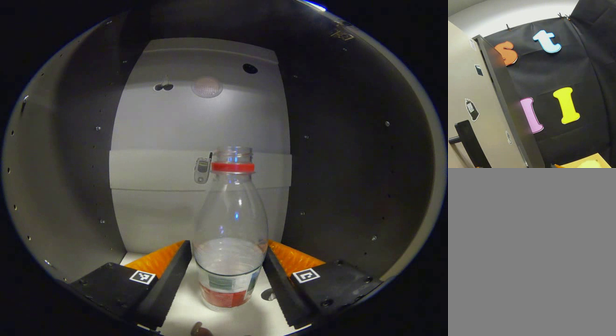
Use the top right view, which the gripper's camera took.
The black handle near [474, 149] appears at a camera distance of 0.14 meters.
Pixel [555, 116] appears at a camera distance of 0.96 meters.
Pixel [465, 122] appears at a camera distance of 0.14 meters.
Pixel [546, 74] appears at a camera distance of 1.04 meters.
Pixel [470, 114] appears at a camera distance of 0.22 meters.
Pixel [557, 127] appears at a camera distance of 0.95 meters.
